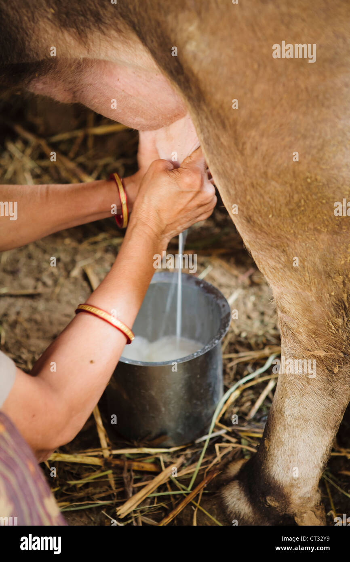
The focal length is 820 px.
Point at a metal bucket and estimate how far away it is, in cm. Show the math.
Position in the image: (177, 381)
Endpoints: (149, 442), (197, 279)
Span in pixels = sqrt((197 - 149)^2 + (442 - 279)^2) = 170 px
Physical span: about 23.7 cm
Distance = focal length * physical span / span in pixels = 820 * 23.7 / 170 = 114.3 cm
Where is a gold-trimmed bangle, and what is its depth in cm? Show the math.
Position in the image: (107, 319)
Endpoints: (78, 305), (134, 336)
Span in pixels = sqrt((134 - 78)^2 + (336 - 305)^2) = 64 px
Physical span: about 7.0 cm
Distance = focal length * physical span / span in pixels = 820 * 7.0 / 64 = 89.7 cm
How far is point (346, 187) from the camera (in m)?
0.780
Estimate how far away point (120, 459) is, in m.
1.154
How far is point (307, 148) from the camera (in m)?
0.774
